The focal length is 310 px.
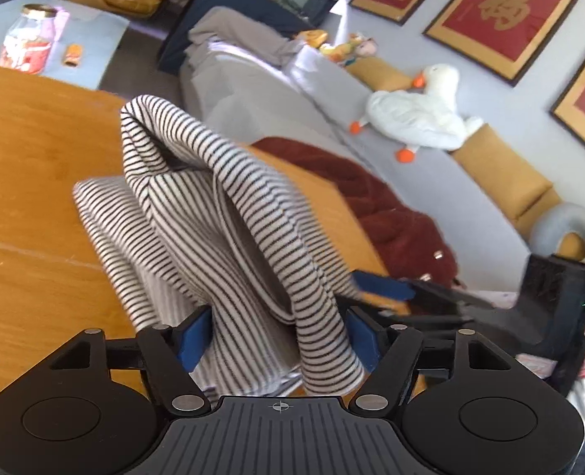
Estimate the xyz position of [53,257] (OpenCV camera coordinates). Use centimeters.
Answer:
(-14.8, 1.3, 15.2)

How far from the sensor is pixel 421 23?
144.3 cm

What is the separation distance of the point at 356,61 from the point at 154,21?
2955 mm

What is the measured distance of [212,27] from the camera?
5.397 ft

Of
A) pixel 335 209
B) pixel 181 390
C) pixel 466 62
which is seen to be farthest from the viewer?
pixel 466 62

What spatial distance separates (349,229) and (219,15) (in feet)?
6.457

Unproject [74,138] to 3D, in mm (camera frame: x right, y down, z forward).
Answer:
(-203, -94, 229)

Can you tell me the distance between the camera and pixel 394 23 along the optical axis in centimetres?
160.1

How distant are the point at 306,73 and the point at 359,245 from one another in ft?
5.537

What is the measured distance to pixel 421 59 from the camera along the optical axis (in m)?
1.440

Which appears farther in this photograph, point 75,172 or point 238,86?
point 238,86

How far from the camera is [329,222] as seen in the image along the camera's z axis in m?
0.437

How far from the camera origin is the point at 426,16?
1421 millimetres

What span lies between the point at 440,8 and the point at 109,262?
82.03 inches

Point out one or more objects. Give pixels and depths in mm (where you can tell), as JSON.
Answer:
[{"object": "striped garment", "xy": [203, 195]}, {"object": "wooden bench", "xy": [20, 195], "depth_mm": 156}]

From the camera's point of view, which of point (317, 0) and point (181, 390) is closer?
point (181, 390)

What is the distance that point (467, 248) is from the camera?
94.3 cm

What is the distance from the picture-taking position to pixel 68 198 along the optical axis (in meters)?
0.187
